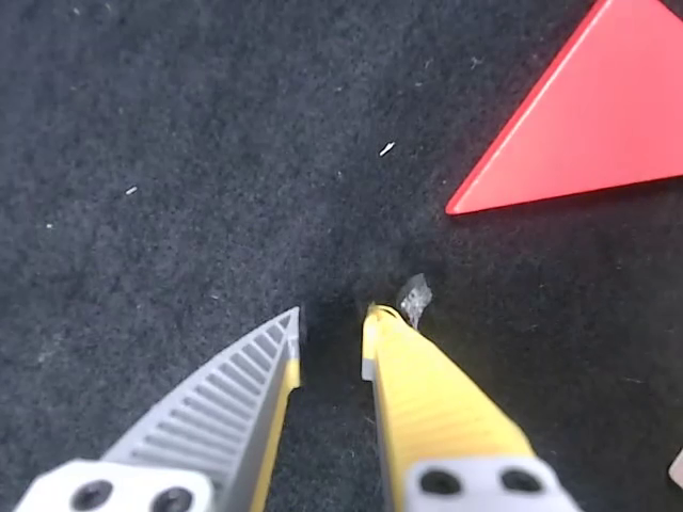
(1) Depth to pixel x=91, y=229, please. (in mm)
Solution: 129 mm, roughly.
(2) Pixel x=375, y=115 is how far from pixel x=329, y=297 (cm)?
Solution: roughly 4.9 cm
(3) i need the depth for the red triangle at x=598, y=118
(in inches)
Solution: That's 4.6 in.
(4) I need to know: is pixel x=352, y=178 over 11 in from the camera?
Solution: No
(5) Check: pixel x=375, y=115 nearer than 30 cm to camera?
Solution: Yes
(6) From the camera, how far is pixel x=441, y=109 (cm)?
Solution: It's about 12.4 cm away.
